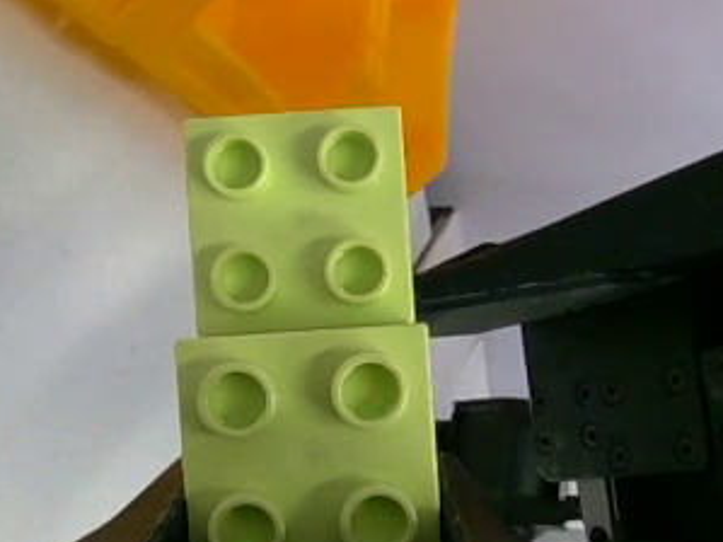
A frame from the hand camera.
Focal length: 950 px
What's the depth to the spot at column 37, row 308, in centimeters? 35.7
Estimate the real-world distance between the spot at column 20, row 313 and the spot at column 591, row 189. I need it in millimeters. 540
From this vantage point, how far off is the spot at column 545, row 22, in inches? 28.5
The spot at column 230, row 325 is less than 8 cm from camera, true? No.
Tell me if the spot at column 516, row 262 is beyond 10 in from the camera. No.
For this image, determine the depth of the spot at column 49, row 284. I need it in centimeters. 36.4
